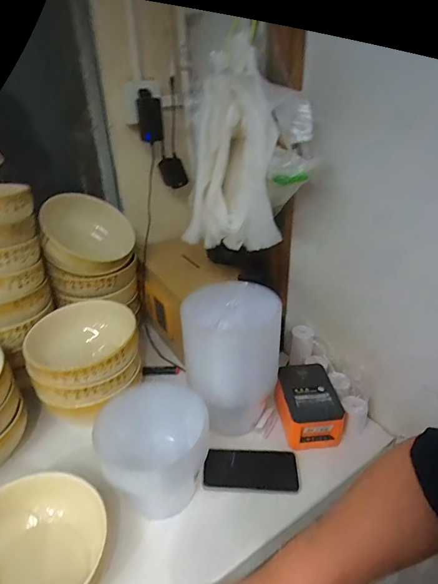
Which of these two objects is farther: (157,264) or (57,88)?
(57,88)

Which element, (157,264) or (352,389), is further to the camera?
(157,264)

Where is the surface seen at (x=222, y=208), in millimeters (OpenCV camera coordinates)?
(6, -143, 659)

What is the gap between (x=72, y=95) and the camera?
110.2cm

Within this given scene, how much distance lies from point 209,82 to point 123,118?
0.39m

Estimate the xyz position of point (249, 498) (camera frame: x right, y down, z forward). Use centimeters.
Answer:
(5.0, 33.8, 62.7)

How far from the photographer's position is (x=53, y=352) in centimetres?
79.2

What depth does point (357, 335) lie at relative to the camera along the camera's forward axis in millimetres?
746

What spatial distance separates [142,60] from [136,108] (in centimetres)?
9.6

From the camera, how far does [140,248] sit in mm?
961

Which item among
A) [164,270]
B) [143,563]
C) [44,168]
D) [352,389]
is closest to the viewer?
[143,563]

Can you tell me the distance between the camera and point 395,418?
2.379 feet

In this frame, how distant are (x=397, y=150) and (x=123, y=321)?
580 millimetres

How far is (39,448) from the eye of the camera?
73.7cm

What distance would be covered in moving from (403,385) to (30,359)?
661 mm

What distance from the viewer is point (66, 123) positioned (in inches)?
47.34

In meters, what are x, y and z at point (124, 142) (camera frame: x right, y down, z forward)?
(-0.221, -0.349, 0.896)

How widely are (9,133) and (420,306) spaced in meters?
2.10

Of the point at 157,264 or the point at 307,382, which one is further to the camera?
the point at 157,264

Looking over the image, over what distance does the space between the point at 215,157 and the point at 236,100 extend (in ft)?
0.29

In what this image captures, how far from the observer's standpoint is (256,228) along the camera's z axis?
0.66 meters

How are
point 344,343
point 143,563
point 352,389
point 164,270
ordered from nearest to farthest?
point 143,563, point 352,389, point 344,343, point 164,270

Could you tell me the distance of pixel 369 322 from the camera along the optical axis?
2.240ft
